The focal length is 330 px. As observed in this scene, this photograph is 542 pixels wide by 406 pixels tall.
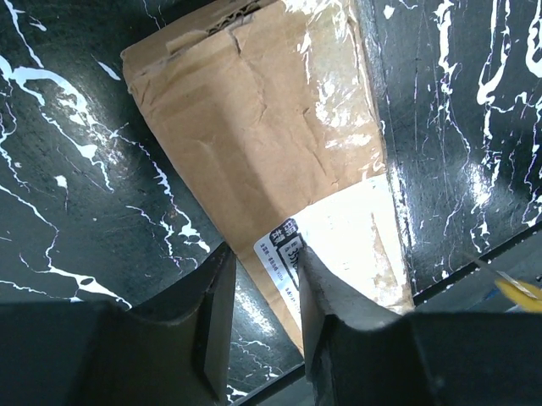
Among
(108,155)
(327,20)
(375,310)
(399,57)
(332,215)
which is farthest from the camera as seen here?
(399,57)

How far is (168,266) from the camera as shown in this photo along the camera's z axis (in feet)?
0.685

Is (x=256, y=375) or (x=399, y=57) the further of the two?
(x=256, y=375)

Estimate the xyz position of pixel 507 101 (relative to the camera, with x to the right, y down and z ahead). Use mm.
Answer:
(170, -75, 235)

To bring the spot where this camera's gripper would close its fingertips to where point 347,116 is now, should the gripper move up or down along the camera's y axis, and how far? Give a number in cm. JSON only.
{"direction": "up", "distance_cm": 5.0}

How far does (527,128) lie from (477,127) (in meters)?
0.055

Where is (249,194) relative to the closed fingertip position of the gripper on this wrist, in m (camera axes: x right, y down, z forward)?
(-0.006, -0.023, -0.034)

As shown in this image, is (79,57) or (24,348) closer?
(24,348)

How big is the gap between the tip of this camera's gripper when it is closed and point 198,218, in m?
0.066

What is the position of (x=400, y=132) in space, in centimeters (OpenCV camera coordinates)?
(8.4, -4.9, 21.7)

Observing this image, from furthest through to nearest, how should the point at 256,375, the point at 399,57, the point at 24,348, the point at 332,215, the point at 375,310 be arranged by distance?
the point at 256,375 > the point at 399,57 > the point at 332,215 > the point at 375,310 > the point at 24,348

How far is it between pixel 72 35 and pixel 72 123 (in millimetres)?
38

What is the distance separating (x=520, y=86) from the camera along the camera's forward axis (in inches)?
9.13

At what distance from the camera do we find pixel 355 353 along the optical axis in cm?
4.7

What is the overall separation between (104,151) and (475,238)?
1.045 feet

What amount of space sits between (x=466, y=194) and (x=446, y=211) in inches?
0.83

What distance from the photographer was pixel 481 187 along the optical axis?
274mm

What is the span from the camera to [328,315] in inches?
2.71

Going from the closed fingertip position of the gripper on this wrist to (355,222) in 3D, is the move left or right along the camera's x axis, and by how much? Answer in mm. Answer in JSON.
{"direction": "right", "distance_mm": 37}

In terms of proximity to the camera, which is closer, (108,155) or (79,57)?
(79,57)

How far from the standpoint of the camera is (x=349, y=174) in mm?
126

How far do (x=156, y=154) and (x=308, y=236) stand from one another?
9.2 centimetres

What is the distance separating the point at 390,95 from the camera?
0.656ft

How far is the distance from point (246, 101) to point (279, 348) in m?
0.251

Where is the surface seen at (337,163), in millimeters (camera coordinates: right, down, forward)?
(24, -16, 122)

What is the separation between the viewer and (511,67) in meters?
0.220

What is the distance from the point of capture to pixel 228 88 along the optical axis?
9.5 centimetres
